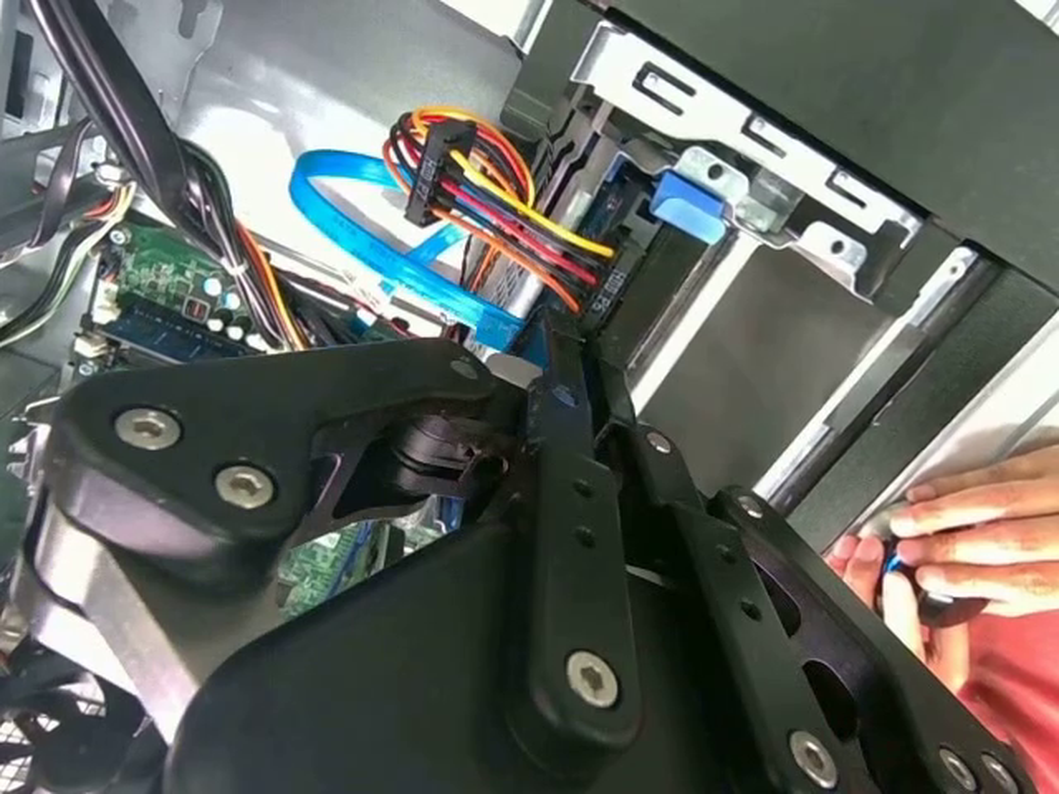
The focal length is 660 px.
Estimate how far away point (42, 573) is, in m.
0.070
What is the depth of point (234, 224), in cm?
23.1
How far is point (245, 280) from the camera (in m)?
0.237
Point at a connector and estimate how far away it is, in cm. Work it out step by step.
Pixel: (450, 136)
Edges: (421, 225), (456, 121)
Size in the image = sqrt((456 - 421)^2 + (225 - 121)^2) = 110 px
True size: about 2.5 cm
Depth = focal length * true size / size in the image = 660 * 2.5 / 110 = 15.0 cm
